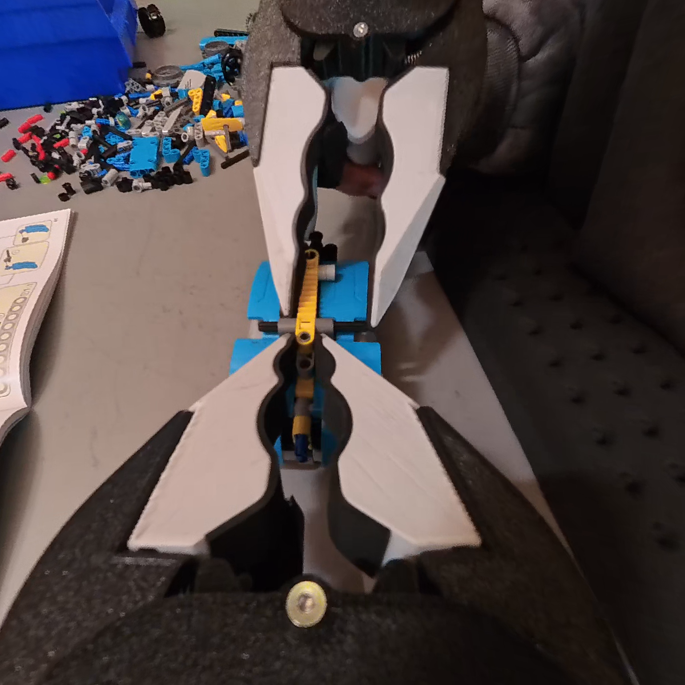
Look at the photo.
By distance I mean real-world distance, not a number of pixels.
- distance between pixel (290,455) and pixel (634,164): 222 millimetres.
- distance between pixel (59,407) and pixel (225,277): 131 millimetres.
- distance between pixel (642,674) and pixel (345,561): 114 millimetres.
